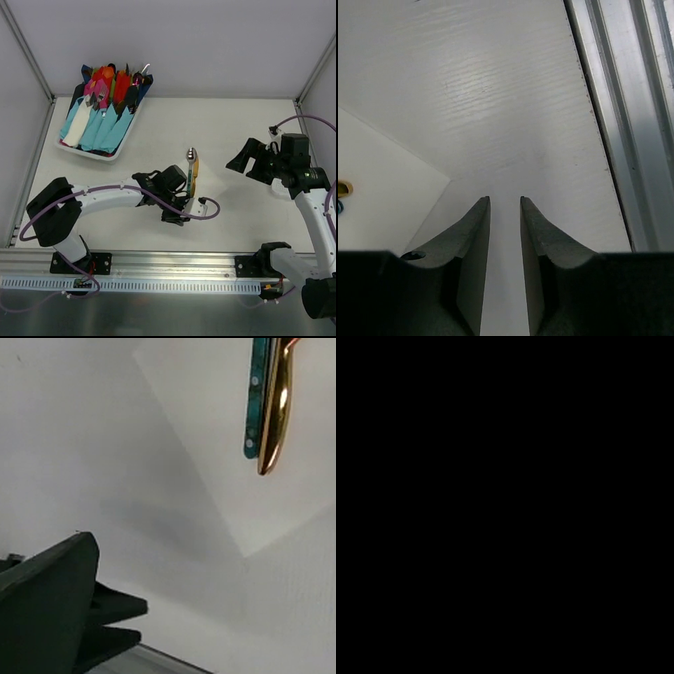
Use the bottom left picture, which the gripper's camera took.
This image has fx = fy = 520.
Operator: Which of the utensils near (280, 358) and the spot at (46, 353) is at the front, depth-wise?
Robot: The utensils near (280, 358)
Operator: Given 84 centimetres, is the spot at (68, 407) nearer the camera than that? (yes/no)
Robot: Yes
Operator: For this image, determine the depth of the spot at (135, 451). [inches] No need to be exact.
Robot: About 19 inches
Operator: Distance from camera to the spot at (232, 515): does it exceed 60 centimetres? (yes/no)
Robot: No
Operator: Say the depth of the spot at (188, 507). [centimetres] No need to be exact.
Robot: About 44 centimetres
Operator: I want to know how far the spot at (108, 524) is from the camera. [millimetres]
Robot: About 518 millimetres
